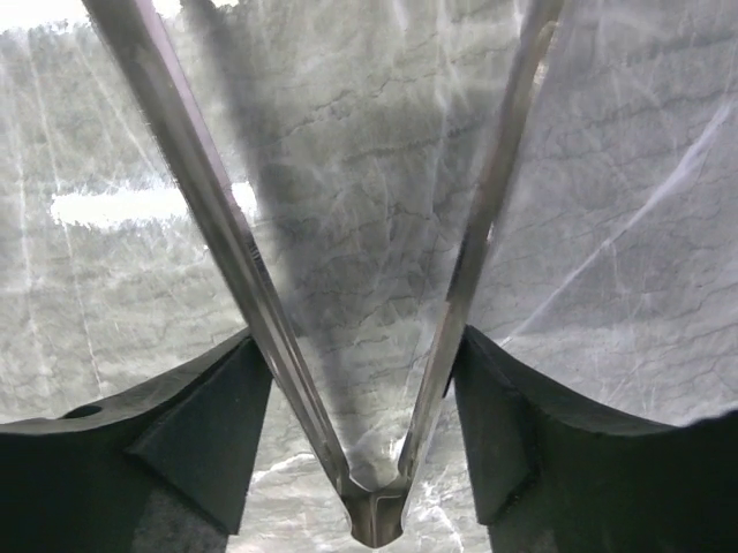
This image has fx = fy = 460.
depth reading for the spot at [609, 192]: 4.9 inches
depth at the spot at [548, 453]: 2.6 inches
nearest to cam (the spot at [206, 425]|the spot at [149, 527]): The spot at [149, 527]
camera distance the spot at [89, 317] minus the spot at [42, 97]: 1.5 inches
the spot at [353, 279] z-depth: 5.5 inches
